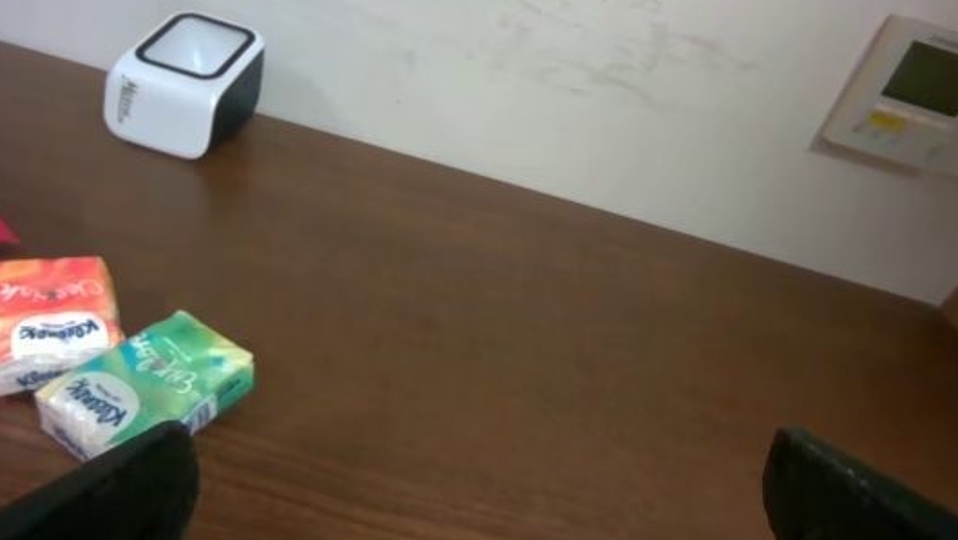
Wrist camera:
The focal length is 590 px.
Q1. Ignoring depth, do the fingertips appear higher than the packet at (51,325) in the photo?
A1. No.

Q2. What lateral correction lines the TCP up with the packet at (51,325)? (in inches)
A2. To line the gripper up with the packet at (51,325), it needs to move 8 inches to the left.

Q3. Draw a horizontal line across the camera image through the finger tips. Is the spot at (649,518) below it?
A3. Yes.

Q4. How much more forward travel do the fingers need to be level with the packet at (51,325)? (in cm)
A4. To be level with the packet at (51,325), the gripper must still advance 15 centimeters.

